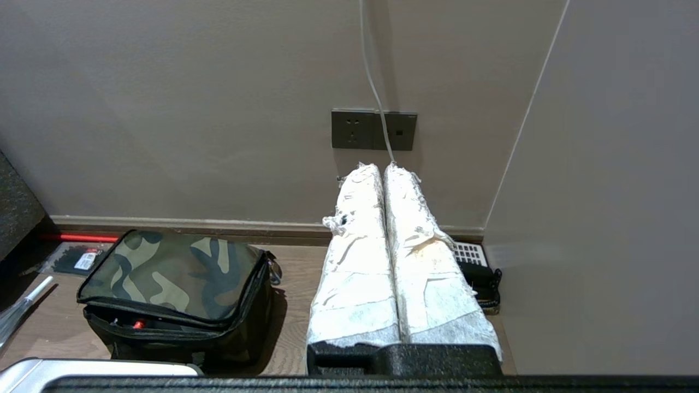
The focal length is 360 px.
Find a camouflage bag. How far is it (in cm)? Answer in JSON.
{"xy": [174, 271], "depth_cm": 70.4}
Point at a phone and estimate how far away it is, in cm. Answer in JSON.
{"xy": [478, 271], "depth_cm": 85.4}
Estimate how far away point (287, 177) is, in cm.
85.9
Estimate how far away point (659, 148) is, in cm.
41.1
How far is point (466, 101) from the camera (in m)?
0.72
